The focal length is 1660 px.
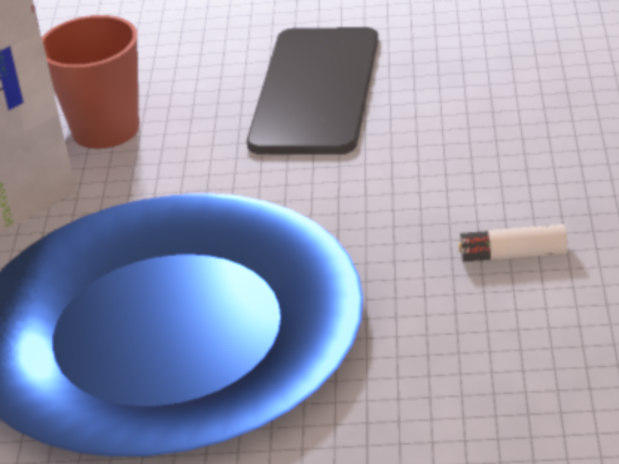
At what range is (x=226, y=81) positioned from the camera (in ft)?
4.056

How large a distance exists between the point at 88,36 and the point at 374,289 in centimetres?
30.9

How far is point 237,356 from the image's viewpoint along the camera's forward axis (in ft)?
3.226

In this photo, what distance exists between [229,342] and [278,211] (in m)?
0.117

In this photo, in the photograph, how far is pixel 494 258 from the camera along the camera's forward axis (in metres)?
1.031

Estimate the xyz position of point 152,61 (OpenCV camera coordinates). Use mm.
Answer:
(-120, -130, 1269)

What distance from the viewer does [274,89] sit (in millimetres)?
1205

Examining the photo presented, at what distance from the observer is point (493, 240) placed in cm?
102.6

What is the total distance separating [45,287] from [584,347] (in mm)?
336

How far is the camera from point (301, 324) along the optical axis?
3.257ft

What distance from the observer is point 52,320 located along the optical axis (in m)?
1.025

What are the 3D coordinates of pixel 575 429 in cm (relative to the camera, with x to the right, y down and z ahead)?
(14.6, 10.8, 91.4)

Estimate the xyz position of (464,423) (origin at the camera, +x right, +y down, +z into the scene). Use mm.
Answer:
(86, 106, 926)

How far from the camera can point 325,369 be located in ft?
3.120

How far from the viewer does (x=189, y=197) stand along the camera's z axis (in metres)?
1.098
